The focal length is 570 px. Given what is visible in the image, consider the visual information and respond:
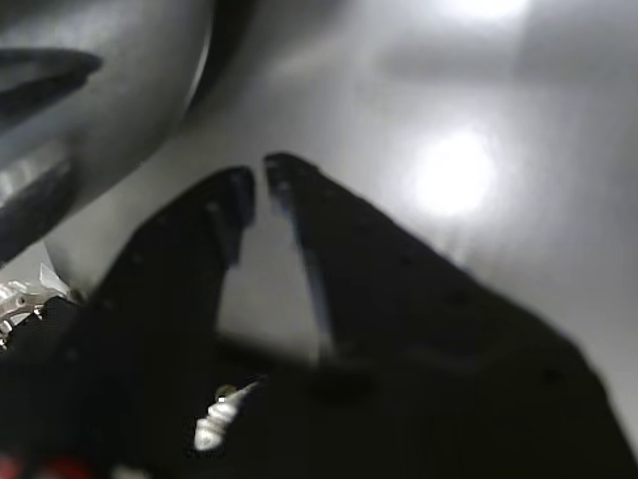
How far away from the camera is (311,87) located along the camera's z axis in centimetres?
15.2

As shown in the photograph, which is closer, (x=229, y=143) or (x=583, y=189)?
(x=583, y=189)

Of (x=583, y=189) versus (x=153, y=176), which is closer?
(x=583, y=189)

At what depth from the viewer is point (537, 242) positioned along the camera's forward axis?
13.7cm

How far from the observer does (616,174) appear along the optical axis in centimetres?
11.4

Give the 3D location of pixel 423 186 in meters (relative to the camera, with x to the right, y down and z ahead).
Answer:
(0.028, -0.014, 0.150)

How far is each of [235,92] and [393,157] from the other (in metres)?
0.06

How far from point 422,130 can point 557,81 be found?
0.04 m

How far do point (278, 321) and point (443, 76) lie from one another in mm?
130

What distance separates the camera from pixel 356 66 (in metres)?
0.14

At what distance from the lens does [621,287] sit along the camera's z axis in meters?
0.13

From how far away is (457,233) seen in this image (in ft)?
0.50

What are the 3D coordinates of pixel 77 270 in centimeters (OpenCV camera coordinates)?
(-14.6, 1.9, 32.0)

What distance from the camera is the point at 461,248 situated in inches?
6.04

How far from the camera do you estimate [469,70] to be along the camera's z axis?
0.402 feet

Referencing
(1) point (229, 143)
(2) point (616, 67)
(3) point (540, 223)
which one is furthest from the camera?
(1) point (229, 143)

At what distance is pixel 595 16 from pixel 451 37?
36 mm

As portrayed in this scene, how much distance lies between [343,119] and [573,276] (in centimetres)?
7.5

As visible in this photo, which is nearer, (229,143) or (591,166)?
(591,166)

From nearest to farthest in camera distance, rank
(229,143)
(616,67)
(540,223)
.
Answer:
(616,67), (540,223), (229,143)

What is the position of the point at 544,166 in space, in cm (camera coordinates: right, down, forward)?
(5.4, -1.7, 12.5)

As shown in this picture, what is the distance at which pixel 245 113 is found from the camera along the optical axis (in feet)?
0.57

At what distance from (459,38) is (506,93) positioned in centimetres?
1.6
